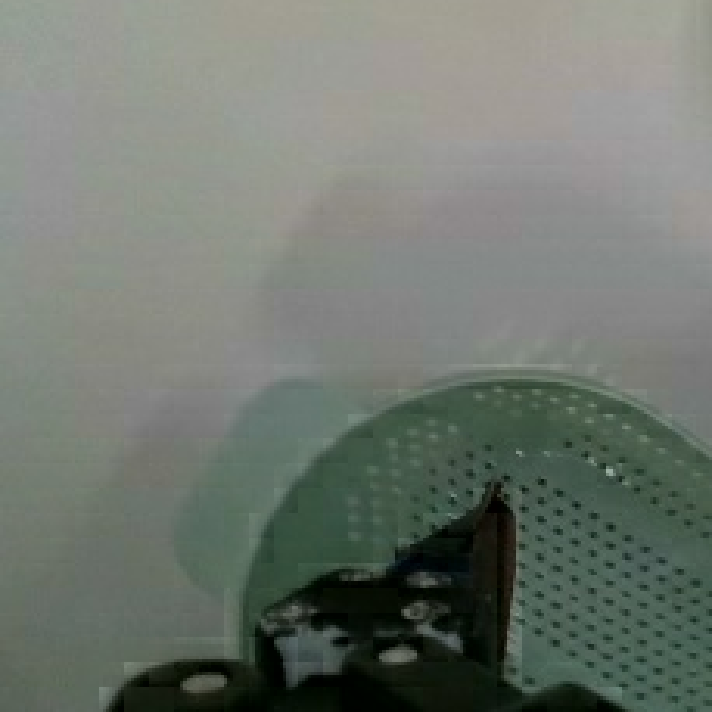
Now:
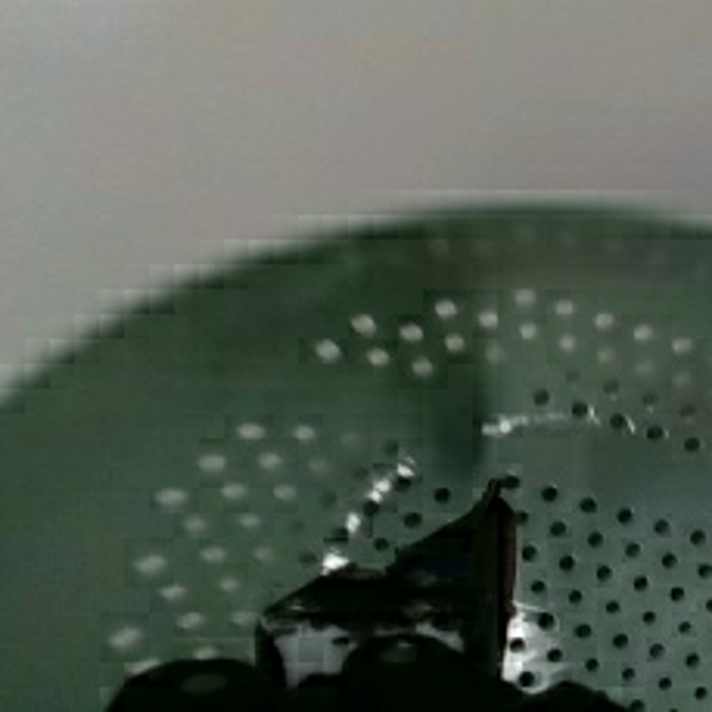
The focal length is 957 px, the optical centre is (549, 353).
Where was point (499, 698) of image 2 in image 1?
on the gripper
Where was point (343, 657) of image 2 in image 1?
on the gripper
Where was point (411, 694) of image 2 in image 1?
on the gripper
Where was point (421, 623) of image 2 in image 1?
on the gripper
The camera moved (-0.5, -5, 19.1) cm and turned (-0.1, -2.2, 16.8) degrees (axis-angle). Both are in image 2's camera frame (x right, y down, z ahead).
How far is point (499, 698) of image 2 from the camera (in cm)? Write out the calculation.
Same point in image 1: it moves with the camera, so can't triangulate
Depth ≈ 9.2 cm
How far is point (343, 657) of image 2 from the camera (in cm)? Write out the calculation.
Same point in image 1: it moves with the camera, so can't triangulate
Depth ≈ 10.9 cm
